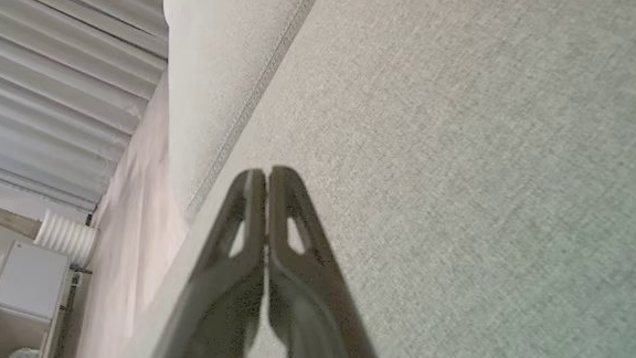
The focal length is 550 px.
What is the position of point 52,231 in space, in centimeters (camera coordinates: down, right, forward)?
(33.0, -165.3, 326.2)

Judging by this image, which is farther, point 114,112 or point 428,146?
point 114,112

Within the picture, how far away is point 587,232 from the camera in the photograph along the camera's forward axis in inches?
6.08

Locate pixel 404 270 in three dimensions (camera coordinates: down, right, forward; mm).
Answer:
(33, 31, 204)

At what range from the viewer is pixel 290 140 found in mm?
325

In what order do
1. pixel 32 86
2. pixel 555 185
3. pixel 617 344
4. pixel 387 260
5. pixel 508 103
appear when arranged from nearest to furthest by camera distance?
1. pixel 617 344
2. pixel 555 185
3. pixel 508 103
4. pixel 387 260
5. pixel 32 86

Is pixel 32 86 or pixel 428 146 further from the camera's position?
pixel 32 86

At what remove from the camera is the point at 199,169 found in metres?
0.659

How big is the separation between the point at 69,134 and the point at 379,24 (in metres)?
3.917

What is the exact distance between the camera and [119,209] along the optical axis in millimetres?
3081

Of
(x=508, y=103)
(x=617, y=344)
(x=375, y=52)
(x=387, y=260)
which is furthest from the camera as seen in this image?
(x=375, y=52)

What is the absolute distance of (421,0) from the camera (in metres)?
0.261

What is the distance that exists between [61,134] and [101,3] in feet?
3.275

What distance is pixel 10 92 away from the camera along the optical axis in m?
3.508

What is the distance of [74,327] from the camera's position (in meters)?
2.916

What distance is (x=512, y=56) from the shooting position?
0.645 ft

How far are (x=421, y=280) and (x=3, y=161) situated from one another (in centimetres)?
422.6

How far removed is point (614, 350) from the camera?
14.1 cm

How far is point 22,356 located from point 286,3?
2679 millimetres

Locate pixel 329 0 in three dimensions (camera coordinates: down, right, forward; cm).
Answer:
(-12.7, 0.8, 38.1)

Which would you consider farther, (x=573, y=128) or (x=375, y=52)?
(x=375, y=52)

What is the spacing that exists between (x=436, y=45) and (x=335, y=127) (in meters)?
0.071
